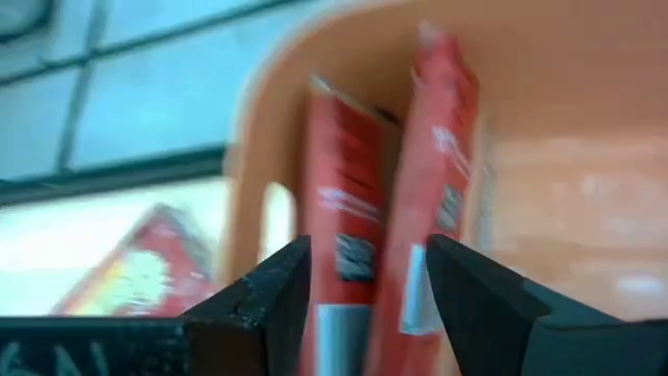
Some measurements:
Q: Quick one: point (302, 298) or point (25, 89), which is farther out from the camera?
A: point (25, 89)
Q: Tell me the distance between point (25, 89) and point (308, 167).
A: around 255.6 centimeters
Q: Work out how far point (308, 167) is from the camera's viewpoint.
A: around 13.5 centimeters
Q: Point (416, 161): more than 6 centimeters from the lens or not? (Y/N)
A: Y
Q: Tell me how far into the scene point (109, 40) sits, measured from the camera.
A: around 180.8 centimeters
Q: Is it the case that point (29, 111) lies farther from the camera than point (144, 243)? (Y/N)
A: Y
